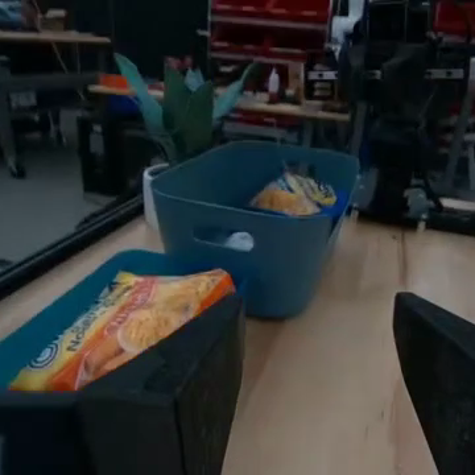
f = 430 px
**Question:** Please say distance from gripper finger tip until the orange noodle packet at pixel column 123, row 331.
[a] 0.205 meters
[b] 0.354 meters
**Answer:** a

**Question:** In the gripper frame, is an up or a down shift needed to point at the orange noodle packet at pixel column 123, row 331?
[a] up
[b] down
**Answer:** b

